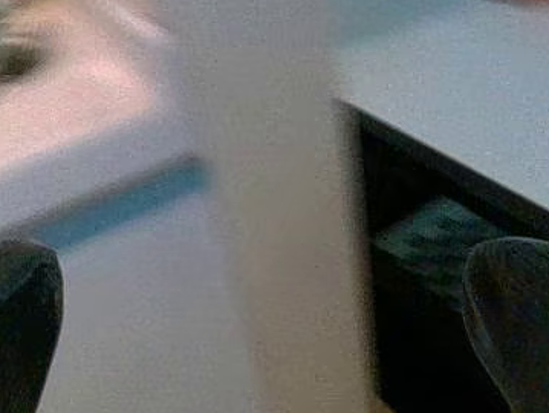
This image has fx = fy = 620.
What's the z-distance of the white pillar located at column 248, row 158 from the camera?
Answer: Approximately 15.1in.
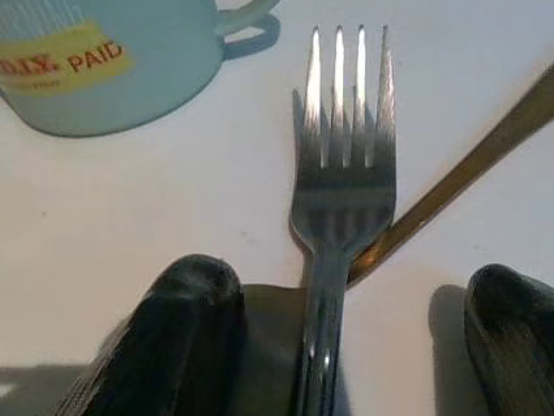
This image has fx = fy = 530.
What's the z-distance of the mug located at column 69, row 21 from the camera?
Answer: Approximately 5.8in.
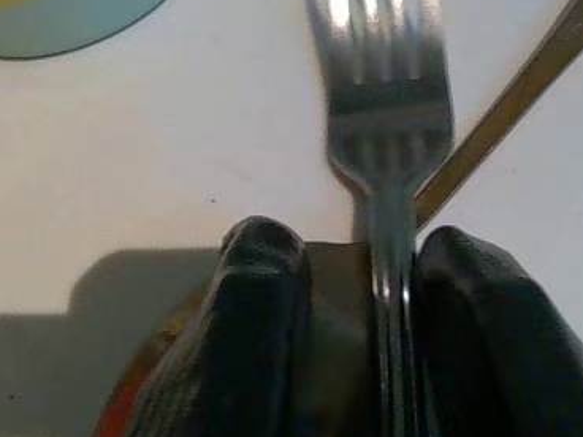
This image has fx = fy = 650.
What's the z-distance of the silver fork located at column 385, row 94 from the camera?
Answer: Approximately 5.6in.
